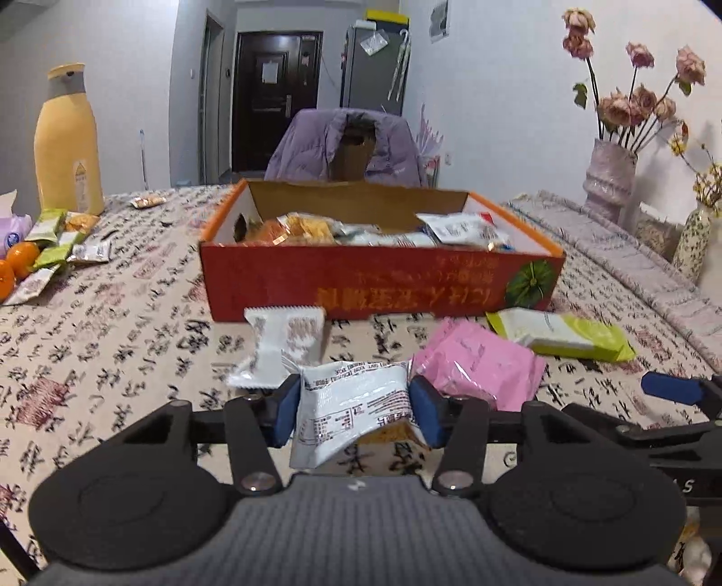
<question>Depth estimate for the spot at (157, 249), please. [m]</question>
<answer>0.371 metres</answer>
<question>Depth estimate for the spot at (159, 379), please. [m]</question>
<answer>0.199 metres</answer>
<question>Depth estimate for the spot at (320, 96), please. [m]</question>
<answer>4.010 metres</answer>
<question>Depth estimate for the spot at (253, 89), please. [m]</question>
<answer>3.784 metres</answer>
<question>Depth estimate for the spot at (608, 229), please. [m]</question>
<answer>0.616 metres</answer>
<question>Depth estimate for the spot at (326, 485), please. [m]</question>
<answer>0.058 metres</answer>
